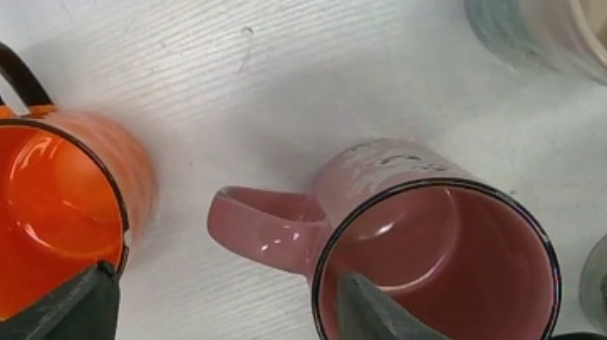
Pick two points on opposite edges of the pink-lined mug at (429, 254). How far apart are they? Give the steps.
Real size ≈ 11.6 cm
Edge pixels: (224, 245), (555, 261)
Size in the image = √((555 - 224)² + (261 - 245)²) = 331 px
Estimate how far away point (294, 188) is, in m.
0.34
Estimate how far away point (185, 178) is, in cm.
34.7
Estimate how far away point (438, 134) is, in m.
0.34
